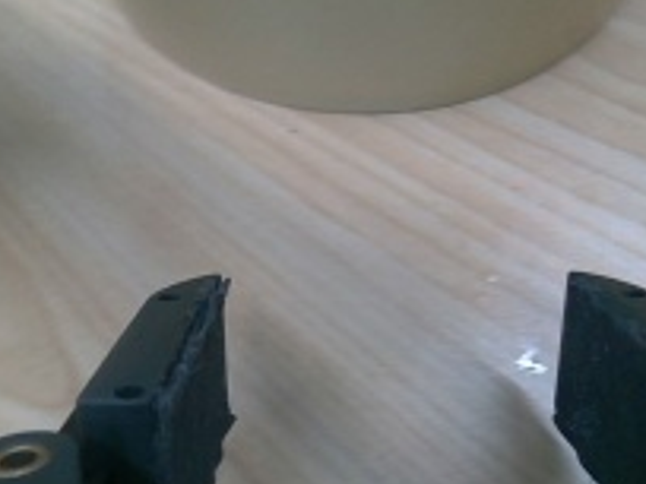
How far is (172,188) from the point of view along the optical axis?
13.8 cm

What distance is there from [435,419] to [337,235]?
0.039 metres

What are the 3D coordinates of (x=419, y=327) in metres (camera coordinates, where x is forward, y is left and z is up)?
(0.122, -0.017, -0.015)

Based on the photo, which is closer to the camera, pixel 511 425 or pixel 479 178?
pixel 511 425

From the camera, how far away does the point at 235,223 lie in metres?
0.134

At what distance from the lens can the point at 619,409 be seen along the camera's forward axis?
77mm

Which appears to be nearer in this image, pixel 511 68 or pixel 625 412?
pixel 625 412

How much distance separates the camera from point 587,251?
0.422ft

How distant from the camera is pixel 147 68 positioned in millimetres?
155

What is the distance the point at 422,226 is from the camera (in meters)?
0.132

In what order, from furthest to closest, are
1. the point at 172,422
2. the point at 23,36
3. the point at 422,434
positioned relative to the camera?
the point at 23,36 > the point at 422,434 > the point at 172,422

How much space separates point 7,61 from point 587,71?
12.9 centimetres

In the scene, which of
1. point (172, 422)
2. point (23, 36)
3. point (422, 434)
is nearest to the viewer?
point (172, 422)

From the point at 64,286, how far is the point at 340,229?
0.052m

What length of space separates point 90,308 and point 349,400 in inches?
1.97

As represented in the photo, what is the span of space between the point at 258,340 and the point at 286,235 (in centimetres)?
2.2

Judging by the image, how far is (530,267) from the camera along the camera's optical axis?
12.7 centimetres

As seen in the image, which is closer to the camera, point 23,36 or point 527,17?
point 527,17

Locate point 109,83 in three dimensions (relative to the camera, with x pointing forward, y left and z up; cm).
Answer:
(15.3, 4.7, 3.4)

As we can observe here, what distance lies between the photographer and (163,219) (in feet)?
0.441

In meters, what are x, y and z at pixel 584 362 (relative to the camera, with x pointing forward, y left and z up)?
(0.086, -0.033, -0.015)

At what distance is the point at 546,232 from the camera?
0.430 ft
